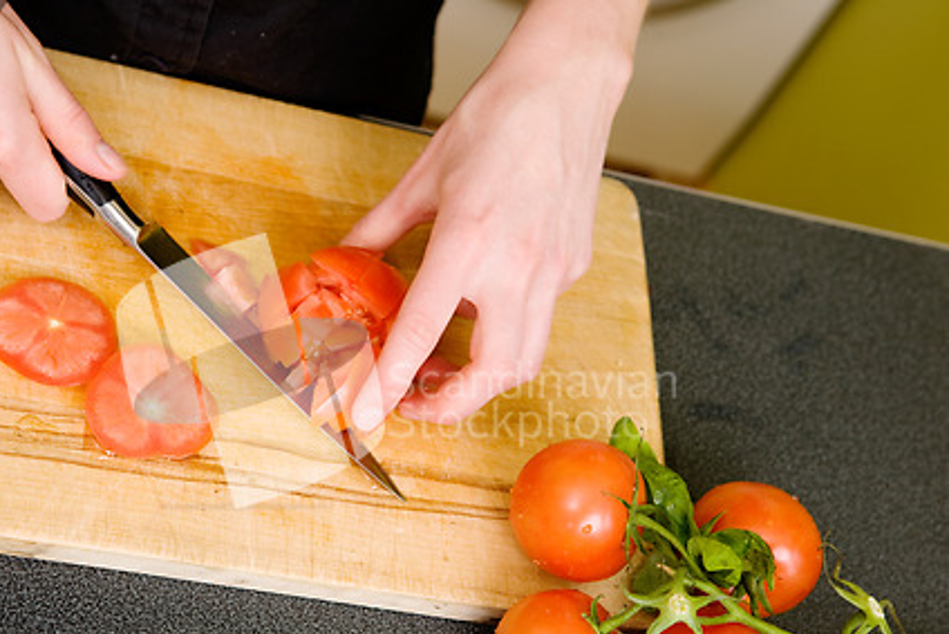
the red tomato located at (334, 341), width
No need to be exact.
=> 75 millimeters
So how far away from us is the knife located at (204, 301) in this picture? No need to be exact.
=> 664 millimeters
